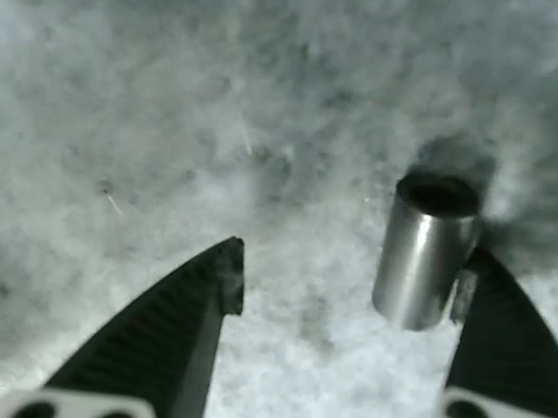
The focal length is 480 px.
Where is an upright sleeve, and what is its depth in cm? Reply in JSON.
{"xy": [421, 253], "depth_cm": 10.5}
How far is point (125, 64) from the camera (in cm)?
10.8
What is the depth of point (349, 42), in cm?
9.7
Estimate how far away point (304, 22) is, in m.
0.096
